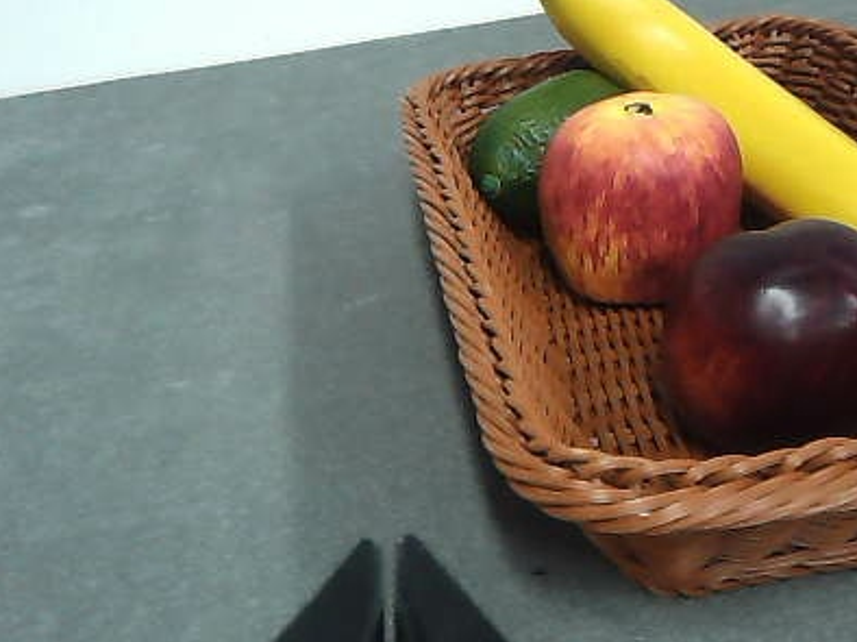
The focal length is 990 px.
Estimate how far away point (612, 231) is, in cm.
32.7
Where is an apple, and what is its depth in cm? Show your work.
Position in the image: (642, 166)
Edge pixels: (641, 92), (641, 301)
Apparent size = 301 - 92 = 209 px
Actual size ≈ 7.2 cm
Depth = focal length · actual size / apparent size = 990 · 7.2 / 209 = 34.1 cm
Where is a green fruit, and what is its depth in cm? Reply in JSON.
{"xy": [516, 131], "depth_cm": 38.3}
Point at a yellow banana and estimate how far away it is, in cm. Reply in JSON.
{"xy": [805, 170], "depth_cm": 34.9}
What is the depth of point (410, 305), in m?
0.40
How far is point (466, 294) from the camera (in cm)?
28.4
